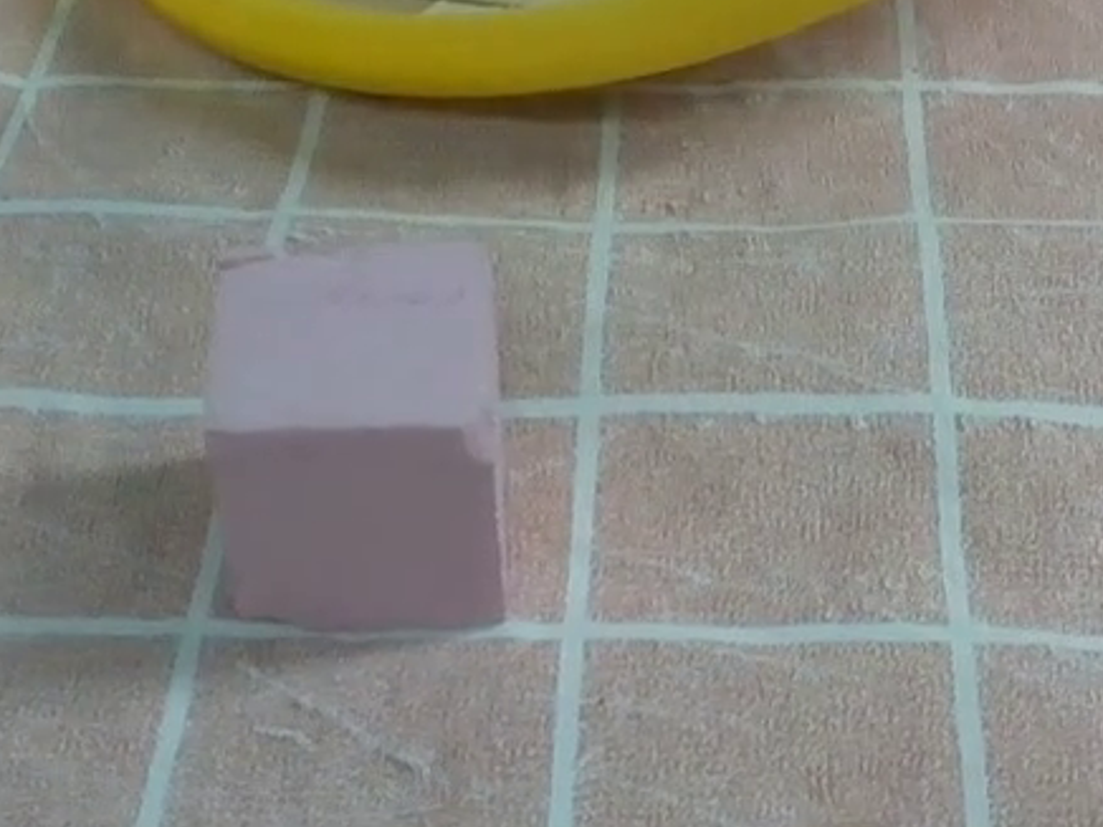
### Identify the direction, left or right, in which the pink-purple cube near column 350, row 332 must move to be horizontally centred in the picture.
right

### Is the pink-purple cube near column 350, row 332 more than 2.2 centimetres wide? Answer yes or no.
Yes.

